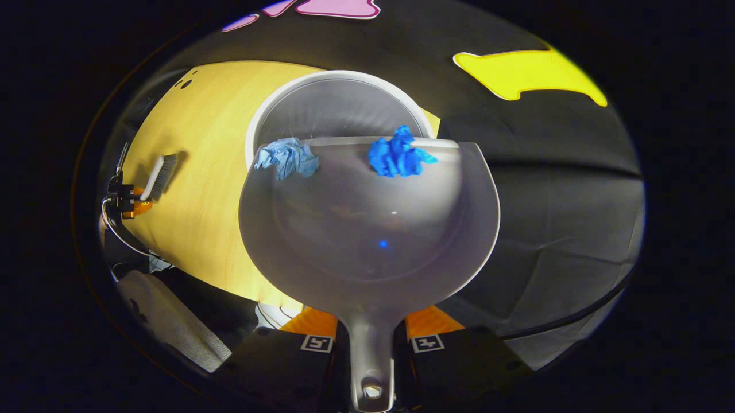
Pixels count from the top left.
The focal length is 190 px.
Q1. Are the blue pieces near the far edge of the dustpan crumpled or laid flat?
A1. The blue pieces are crumpled up.

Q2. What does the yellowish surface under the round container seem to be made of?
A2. It seems to be made of light wood or a wood-look board.

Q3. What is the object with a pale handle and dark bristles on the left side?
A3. It is a small hand brush.

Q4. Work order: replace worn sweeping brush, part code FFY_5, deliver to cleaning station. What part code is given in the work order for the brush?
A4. FFY_5

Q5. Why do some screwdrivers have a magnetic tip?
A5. A magnetic tip holds steel screws in place so they are less likely to fall off while being driven.

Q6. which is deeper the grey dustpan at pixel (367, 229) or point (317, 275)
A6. grey dustpan at pixel (367, 229)

